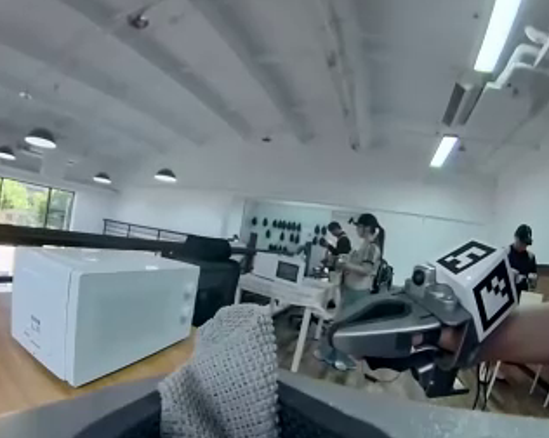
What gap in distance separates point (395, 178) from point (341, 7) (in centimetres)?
396.6

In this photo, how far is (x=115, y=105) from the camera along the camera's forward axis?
4883 millimetres

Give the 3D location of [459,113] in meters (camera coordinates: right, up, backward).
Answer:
(2.172, 1.216, -2.739)

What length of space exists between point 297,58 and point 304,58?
9.9cm

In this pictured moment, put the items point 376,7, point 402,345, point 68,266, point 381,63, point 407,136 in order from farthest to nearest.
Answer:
point 407,136 → point 381,63 → point 376,7 → point 68,266 → point 402,345

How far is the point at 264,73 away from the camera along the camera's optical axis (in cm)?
390.5

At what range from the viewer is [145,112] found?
5106 millimetres

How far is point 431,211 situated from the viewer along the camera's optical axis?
5.233 m

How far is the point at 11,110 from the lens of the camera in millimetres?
4356

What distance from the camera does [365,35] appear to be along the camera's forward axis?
271.9cm

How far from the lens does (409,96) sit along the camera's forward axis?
3.700m

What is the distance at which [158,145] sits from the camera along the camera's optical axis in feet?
23.460

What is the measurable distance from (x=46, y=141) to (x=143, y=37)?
7.559 feet

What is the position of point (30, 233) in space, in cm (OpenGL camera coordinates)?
(-105.3, -5.2, -84.5)

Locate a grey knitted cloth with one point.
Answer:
(219, 428)

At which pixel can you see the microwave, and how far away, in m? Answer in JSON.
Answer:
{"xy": [101, 310], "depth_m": 0.450}

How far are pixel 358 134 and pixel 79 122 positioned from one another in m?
6.604

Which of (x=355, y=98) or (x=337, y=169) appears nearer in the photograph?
(x=355, y=98)

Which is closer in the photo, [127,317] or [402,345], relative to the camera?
[402,345]
